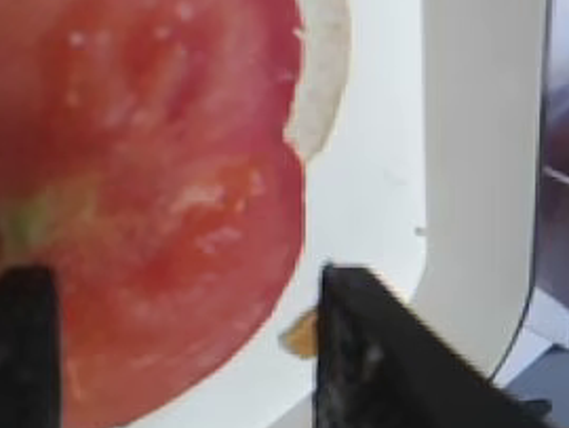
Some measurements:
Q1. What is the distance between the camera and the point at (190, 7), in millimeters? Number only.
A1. 136

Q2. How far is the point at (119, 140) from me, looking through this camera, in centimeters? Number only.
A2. 13.7

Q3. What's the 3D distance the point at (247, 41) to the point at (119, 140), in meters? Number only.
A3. 0.024

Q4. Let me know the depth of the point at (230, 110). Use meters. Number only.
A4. 0.148

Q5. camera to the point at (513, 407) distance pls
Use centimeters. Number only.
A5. 9.0

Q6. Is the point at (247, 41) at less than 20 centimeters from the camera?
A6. yes

